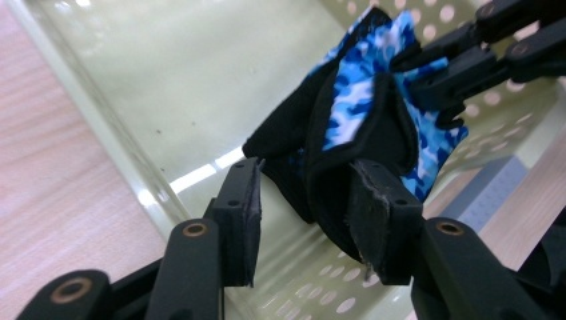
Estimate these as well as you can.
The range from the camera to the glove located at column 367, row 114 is 12.7 cm.
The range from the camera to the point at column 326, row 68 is 15.5 cm.
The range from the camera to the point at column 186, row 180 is 17.9 cm.
